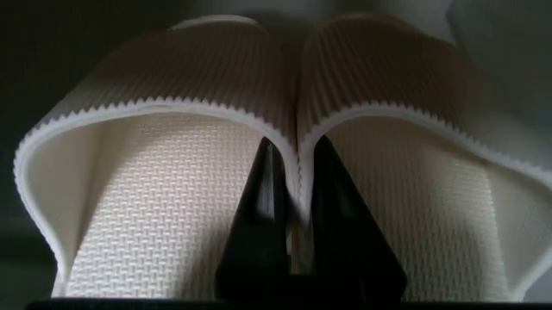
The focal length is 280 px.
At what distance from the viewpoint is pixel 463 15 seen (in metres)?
0.221

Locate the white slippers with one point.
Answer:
(172, 198)

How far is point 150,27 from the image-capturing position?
231mm

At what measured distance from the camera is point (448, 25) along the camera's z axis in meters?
0.238
